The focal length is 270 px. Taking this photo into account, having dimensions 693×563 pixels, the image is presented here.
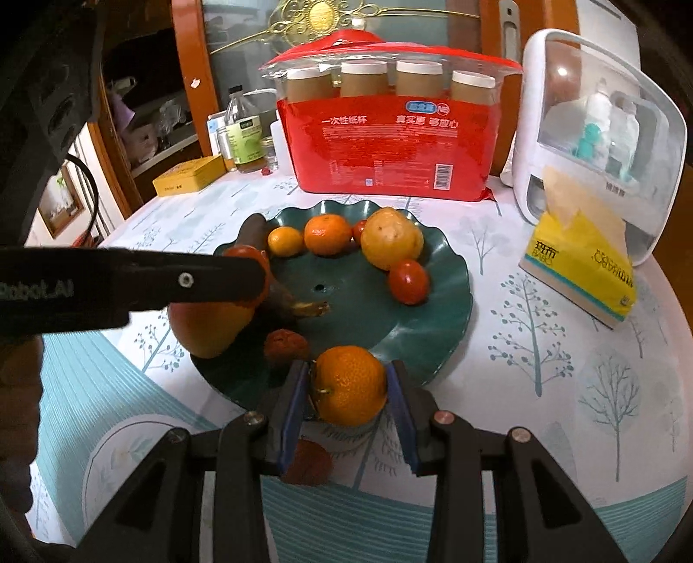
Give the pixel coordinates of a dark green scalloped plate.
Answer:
(441, 303)

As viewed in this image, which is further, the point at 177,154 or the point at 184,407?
the point at 177,154

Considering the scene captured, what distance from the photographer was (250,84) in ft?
1.42

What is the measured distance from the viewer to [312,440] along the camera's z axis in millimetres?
149

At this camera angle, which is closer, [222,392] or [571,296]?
[222,392]

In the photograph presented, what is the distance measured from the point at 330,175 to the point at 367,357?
299mm

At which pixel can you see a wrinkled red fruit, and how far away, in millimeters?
(309, 464), 118 millimeters

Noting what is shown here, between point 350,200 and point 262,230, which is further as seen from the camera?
point 350,200

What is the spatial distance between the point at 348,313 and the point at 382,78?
269 millimetres

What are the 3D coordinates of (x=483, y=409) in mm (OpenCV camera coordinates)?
(92, 75, 150)

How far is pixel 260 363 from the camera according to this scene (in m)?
0.18

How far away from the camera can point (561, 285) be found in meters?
0.20

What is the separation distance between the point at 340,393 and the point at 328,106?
0.999ft

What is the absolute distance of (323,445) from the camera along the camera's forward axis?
147mm

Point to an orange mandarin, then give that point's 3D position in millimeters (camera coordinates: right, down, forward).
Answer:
(350,385), at (1, 37, 109)

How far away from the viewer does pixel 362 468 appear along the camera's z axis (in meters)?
0.14

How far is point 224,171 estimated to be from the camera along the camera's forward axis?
51.5 cm

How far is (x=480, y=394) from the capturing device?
0.518 feet

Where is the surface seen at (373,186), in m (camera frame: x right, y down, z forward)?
(0.036, -0.155, 0.344)

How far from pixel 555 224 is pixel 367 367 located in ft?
0.79
